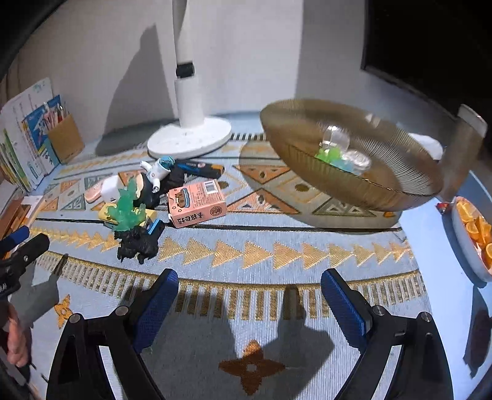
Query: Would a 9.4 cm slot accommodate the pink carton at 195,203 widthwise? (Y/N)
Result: Y
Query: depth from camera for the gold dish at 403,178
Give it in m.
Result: 0.227 m
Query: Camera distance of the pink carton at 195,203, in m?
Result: 0.181 m
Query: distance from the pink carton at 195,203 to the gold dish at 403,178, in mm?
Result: 313 mm
